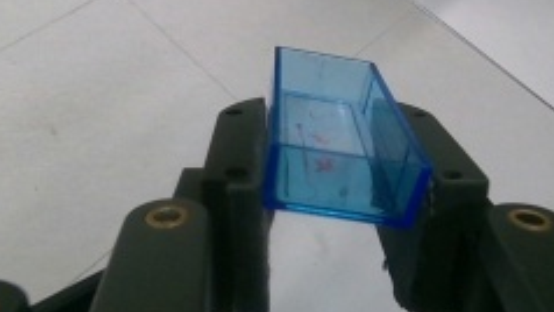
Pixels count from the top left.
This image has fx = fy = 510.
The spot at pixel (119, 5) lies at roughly 21.9 centimeters from the camera.
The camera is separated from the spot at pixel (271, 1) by 23.3 centimeters.
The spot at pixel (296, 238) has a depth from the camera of 18.0 centimeters.
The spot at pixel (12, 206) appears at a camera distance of 17.1 centimeters.
